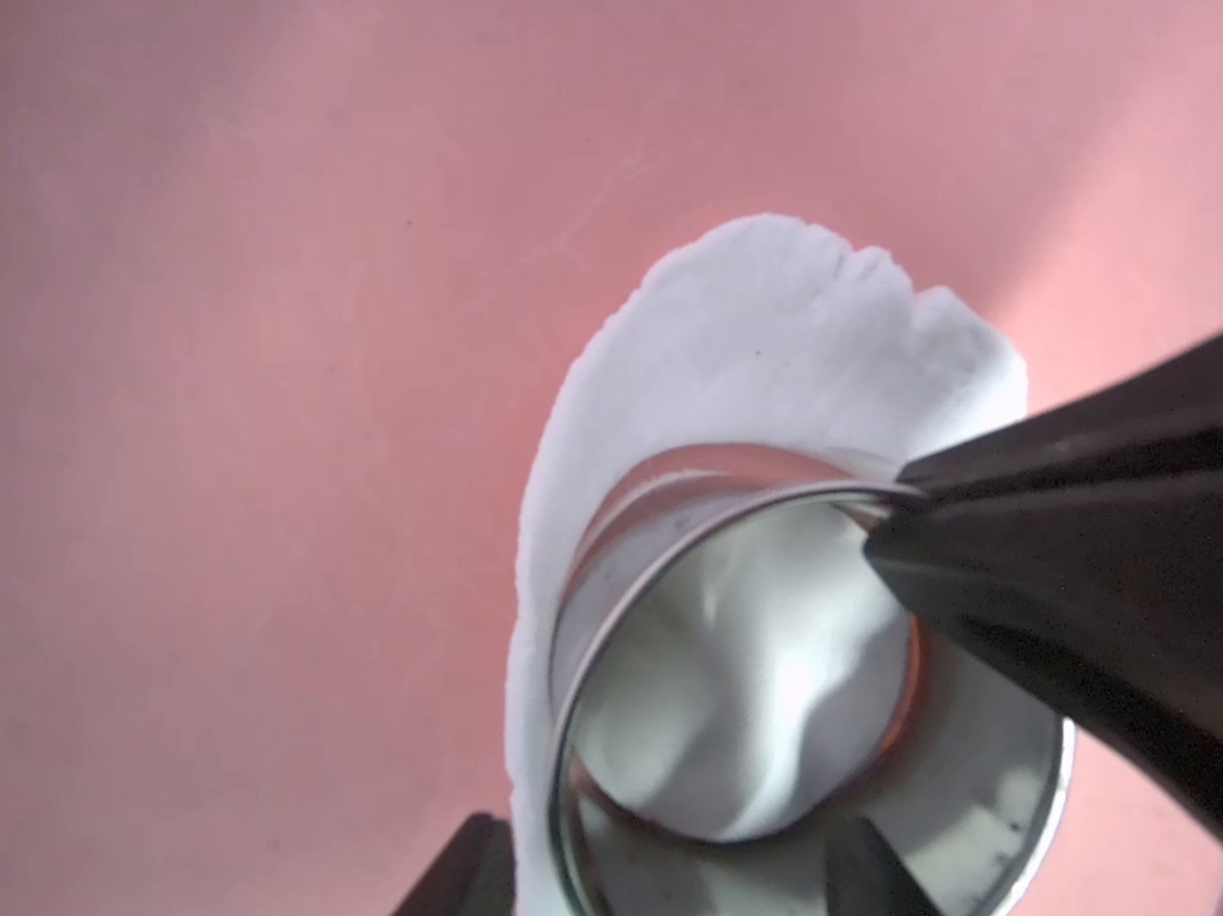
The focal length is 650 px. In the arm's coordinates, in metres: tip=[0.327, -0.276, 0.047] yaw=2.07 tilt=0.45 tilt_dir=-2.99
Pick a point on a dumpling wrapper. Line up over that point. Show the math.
Dumpling wrapper: pixel (746, 693)
Going straight down, the gripper lands at: (629, 668)
Error right in the picture ~ 0.019 m
Error up in the picture ~ 0.002 m
Picture right, in the arm's axes = (cos(yaw), sin(yaw)) = (cos(2.07), sin(2.07)) = (-0.479, 0.878)
Picture up, in the arm's axes = (-sin(yaw), cos(yaw)) = (-0.878, -0.479)
Move = error right * picture right + error up * picture up = 0.019 * (-0.479, 0.878) + 0.002 * (-0.878, -0.479) = (-0.011, 0.016) m
Goal = tip + move = (0.327, -0.276) + (-0.011, 0.016) = (0.316, -0.260) m
Length of the move = sqrt((-0.011)**2 + 0.016**2) = 0.019 m
Lined up before moving (within 0.02 m)? 0.019 < 0.02, so yes
